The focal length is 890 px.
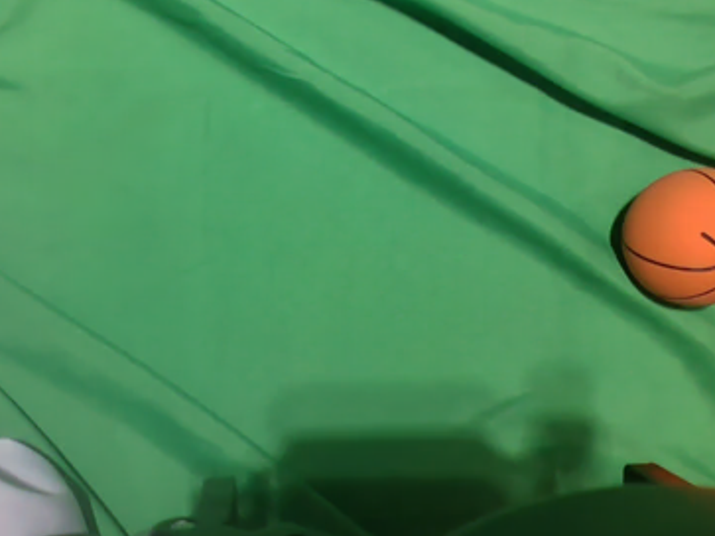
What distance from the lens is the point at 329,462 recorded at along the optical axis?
422 mm

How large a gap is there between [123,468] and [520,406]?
191mm

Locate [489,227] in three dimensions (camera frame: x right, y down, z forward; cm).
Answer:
(6.2, -1.9, 42.9)

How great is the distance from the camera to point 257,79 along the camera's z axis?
1.376ft

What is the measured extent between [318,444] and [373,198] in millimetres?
120

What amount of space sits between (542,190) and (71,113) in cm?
22.5

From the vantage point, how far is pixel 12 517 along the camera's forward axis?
343 millimetres

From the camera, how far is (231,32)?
41.8 centimetres

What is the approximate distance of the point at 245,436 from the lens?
419 mm

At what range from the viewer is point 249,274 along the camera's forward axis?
1.377 feet

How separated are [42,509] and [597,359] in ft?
0.853

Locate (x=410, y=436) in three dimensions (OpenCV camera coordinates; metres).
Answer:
(0.025, 0.080, 0.425)

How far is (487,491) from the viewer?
42.8 centimetres

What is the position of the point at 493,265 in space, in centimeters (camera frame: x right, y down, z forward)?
(6.4, -0.1, 42.9)

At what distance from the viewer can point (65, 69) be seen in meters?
0.413

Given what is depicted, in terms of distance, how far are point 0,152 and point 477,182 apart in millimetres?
226

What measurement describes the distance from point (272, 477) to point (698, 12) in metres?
0.296

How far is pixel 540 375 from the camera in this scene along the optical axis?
43.1 centimetres
